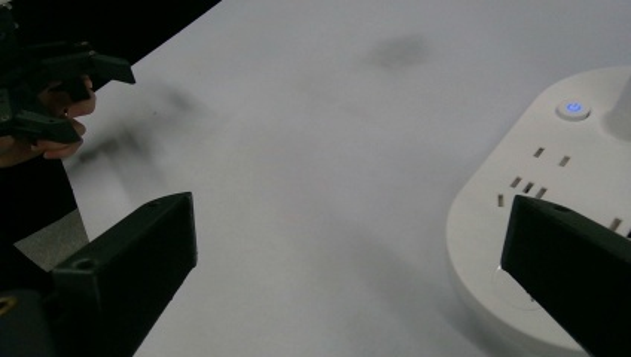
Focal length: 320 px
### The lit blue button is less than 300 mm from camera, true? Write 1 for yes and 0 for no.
1

